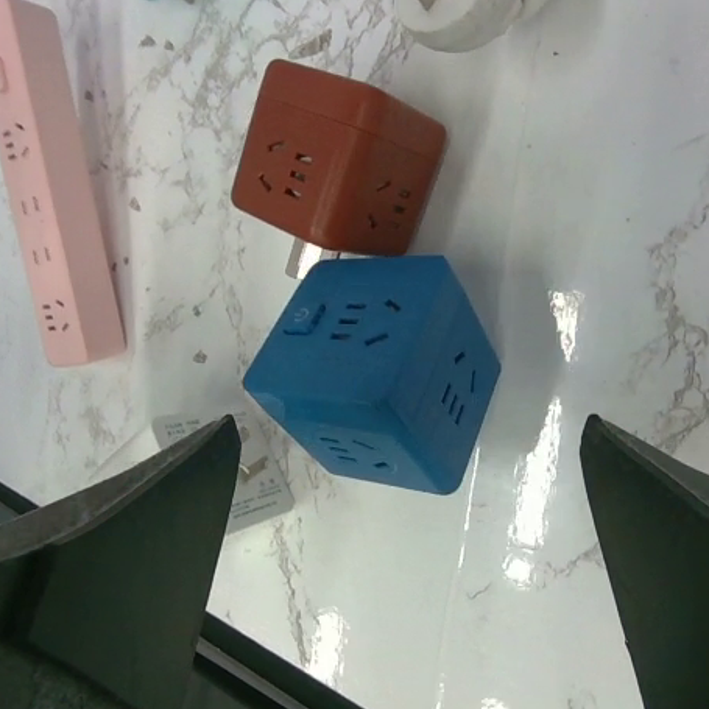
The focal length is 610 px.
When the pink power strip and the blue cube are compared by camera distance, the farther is the pink power strip.
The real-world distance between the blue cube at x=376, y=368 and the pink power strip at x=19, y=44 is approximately 30.0 centimetres.
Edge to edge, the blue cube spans 8.0 centimetres.
